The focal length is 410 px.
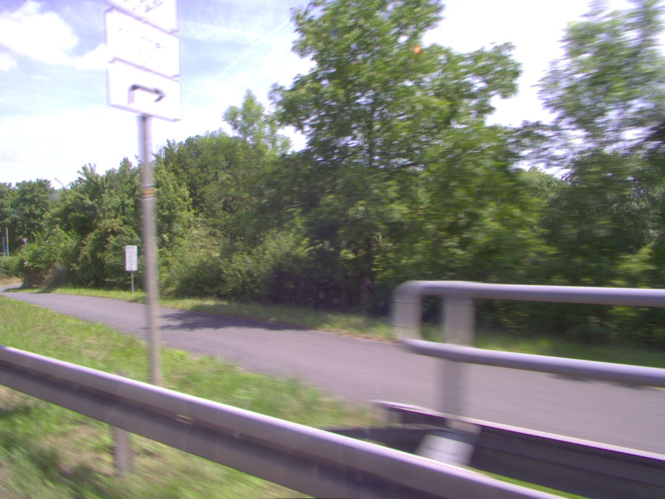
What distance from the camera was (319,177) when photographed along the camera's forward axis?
25.5 ft

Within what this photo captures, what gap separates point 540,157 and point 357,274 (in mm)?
4555

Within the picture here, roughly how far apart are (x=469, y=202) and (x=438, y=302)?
6.13 feet

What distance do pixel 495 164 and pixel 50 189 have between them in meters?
82.2

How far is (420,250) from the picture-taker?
24.4 ft

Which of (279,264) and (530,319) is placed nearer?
(530,319)

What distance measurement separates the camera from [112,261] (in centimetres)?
1733

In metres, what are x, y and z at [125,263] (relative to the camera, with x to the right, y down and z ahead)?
(-9.07, 0.61, 17.31)

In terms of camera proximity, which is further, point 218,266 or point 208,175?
point 208,175

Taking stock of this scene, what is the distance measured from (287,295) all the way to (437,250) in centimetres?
484

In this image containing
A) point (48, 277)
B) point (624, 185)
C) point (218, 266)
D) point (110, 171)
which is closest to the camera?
point (624, 185)

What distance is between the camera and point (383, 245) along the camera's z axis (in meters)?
11.5

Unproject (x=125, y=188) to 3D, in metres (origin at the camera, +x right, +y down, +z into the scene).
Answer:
(-11.20, -3.19, 21.48)

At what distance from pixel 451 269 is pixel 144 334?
574cm

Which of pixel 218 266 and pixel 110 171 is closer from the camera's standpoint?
pixel 218 266

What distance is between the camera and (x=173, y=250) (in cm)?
1732

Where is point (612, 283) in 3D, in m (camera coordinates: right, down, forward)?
(3.96, 0.47, 6.04)

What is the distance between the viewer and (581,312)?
238 inches

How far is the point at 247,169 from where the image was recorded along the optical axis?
12424mm

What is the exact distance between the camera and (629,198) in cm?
628

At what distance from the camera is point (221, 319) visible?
852 centimetres

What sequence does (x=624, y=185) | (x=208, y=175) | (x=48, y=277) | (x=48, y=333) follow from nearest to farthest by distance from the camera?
(x=624, y=185), (x=48, y=333), (x=48, y=277), (x=208, y=175)

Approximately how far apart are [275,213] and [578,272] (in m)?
5.65
